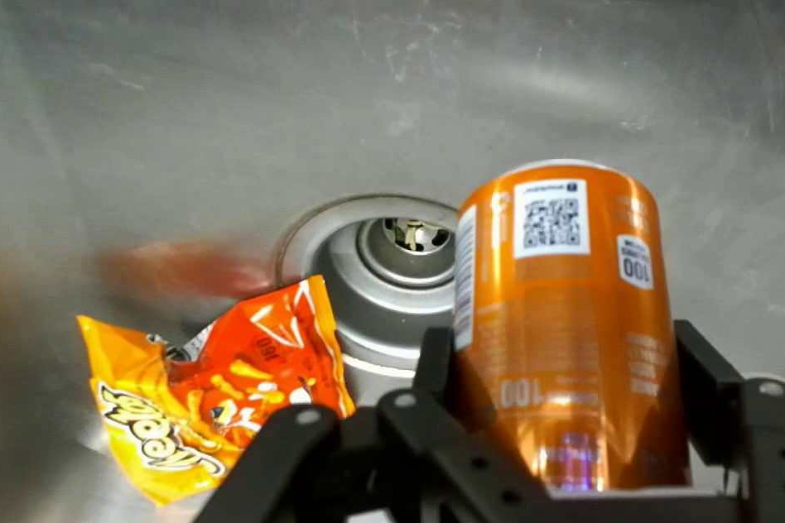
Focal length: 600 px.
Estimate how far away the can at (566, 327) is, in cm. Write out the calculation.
Actual size: about 5.2 cm
Opposite edges: (454, 340), (670, 317)
Size in the image = sqrt((670 - 454)^2 + (340 - 317)^2) = 217 px
Distance = focal length * actual size / size in the image = 600 * 5.2 / 217 = 14.4 cm
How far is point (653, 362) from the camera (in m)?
0.134
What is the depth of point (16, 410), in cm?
28.1
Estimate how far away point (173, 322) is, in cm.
29.7
